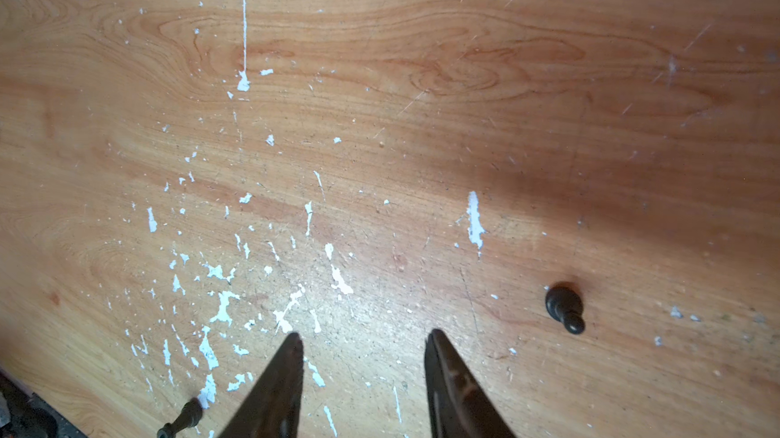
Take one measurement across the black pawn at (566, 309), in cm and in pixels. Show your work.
Actual size ≈ 1.6 cm
Edge pixels: (557, 320), (579, 295)
Apparent size = √((579 − 557)² + (320 − 295)²) = 33 px
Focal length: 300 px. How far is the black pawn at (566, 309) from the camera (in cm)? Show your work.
Depth = focal length × actual size ÷ apparent size = 300 × 1.6 ÷ 33 = 14.5 cm
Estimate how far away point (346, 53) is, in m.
0.185
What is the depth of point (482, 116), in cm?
16.0
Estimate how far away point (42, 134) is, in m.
0.306
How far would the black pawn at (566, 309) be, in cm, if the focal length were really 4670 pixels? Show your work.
Depth = focal length × actual size ÷ apparent size = 4670 × 1.6 ÷ 33 = 226.4 cm
